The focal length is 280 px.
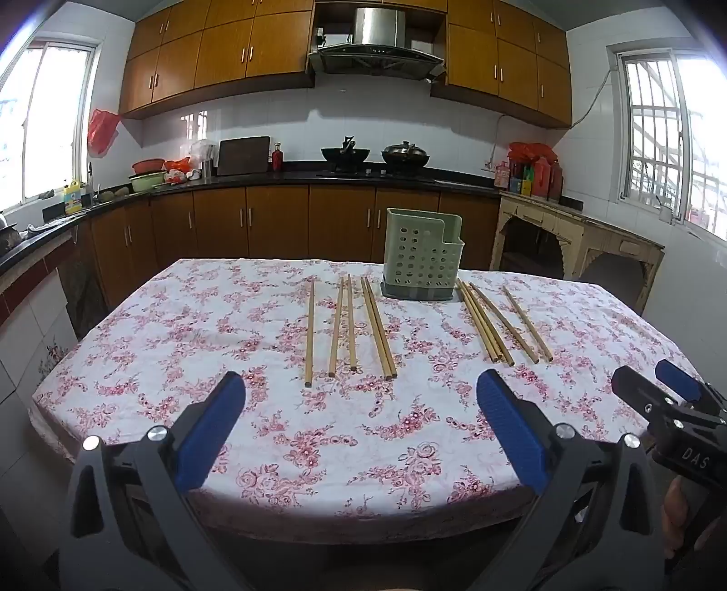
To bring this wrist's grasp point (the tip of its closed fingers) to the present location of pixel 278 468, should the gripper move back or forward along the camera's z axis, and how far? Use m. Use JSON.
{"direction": "forward", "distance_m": 0.058}

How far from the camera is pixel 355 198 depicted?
4.982 feet

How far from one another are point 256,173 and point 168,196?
26.65 inches

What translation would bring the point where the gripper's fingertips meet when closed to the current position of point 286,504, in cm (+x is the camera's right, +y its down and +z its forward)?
(-5.7, 12.1, 3.0)

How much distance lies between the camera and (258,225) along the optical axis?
5.075ft

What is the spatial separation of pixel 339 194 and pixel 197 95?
144.6 cm

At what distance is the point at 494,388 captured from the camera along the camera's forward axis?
0.096 meters

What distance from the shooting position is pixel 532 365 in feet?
1.055

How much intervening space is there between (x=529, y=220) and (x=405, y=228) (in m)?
1.139

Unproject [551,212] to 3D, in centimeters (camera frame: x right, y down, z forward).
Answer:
(84.6, -37.5, 100.2)

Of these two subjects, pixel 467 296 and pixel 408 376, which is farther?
pixel 467 296

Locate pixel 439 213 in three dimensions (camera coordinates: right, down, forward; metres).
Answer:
(0.136, -0.147, 0.467)

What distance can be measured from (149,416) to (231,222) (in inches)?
61.16

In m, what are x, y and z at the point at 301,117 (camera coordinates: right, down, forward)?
(-0.464, -1.339, 1.749)

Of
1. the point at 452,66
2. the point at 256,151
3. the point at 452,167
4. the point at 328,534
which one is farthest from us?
the point at 452,167

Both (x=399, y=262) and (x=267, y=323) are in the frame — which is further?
(x=399, y=262)

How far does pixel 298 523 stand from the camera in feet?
0.517

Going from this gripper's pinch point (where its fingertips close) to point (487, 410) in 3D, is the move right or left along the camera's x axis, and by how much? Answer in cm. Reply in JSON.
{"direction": "right", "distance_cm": 5.1}

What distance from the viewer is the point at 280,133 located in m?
1.789

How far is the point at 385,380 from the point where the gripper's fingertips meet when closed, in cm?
17.7

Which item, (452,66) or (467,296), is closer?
(467,296)

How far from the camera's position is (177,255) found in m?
1.584

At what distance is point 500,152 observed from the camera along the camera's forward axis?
188.9 centimetres

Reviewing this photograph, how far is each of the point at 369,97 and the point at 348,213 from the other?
102.6 centimetres

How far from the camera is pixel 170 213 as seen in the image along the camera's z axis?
145.1 centimetres

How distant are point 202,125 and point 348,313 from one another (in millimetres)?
2297

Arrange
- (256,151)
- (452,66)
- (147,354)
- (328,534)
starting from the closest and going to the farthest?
(328,534)
(147,354)
(452,66)
(256,151)
